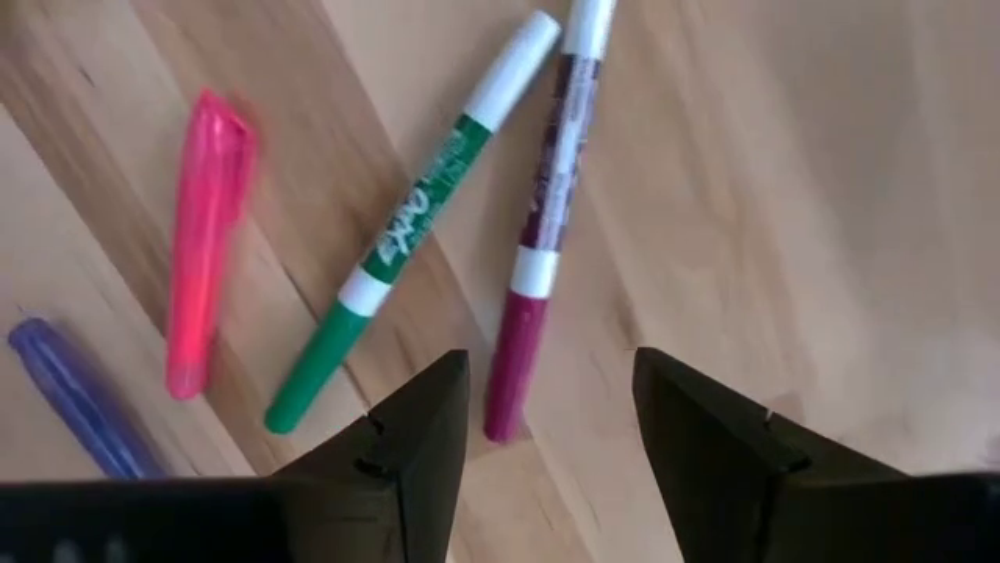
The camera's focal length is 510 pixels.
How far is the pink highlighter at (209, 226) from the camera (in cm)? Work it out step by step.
Physical size ≈ 8.6 cm
Edge pixels: (186, 399), (227, 101)
Size in the image = √((227 - 186)² + (399 - 101)²) = 301 px
Depth = focal length × physical size / size in the image = 510 × 8.6 / 301 = 14.6 cm
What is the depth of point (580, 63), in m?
0.123
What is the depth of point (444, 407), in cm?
8.0
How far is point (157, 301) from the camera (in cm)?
14.7
